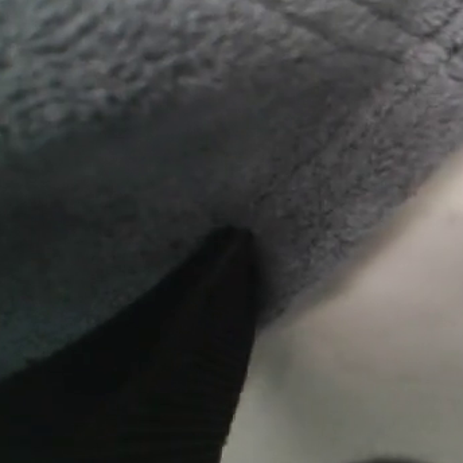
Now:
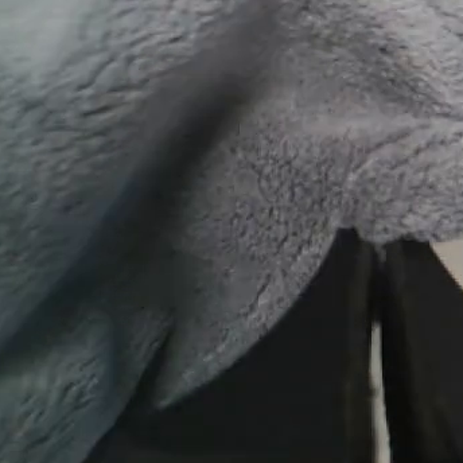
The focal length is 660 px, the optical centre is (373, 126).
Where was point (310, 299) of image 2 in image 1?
on the gripper
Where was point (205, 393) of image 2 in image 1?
on the gripper
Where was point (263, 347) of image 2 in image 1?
on the gripper
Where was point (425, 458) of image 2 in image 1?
on the gripper
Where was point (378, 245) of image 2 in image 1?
on the gripper
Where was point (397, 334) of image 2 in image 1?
on the gripper
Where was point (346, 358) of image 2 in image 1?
on the gripper
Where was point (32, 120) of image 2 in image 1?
out of view
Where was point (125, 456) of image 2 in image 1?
on the gripper
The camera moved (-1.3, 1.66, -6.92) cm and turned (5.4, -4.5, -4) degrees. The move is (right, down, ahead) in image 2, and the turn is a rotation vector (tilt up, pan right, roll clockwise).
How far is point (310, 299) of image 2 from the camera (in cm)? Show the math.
In image 1: it moves with the camera, so can't triangulate
Estimated depth ≈ 8.8 cm
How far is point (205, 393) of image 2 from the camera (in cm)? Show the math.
In image 1: it moves with the camera, so can't triangulate
Estimated depth ≈ 6.5 cm
